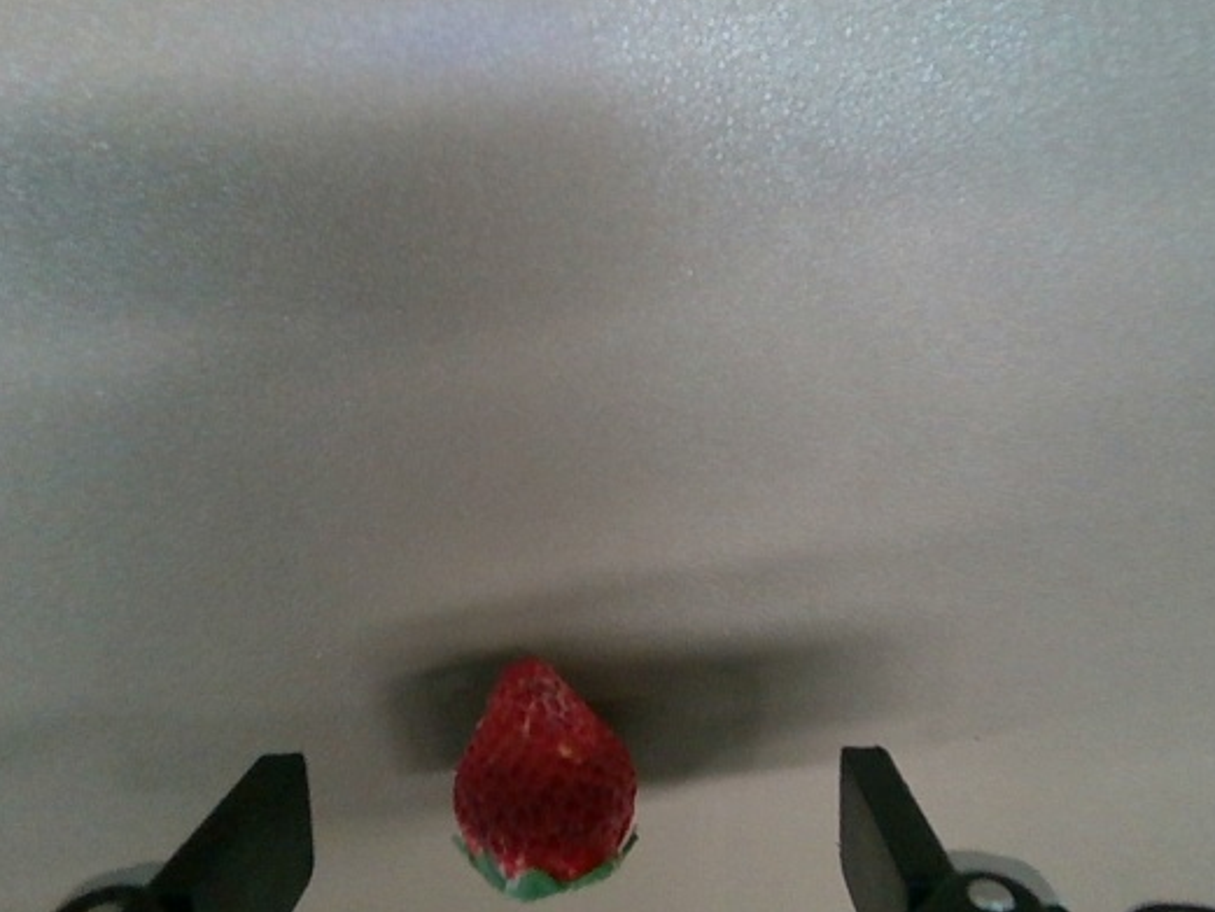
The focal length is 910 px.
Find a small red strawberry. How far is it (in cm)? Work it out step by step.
Position in the image: (544, 782)
Opposite edges: (477, 731), (615, 869)
Size in the image = √((615 - 477)² + (869 - 731)²) = 195 px
Actual size ≈ 3.2 cm
Depth = focal length × actual size / size in the image = 910 × 3.2 / 195 = 14.9 cm
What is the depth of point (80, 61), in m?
0.124
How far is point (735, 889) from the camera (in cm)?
18.2
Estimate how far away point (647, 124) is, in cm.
13.2
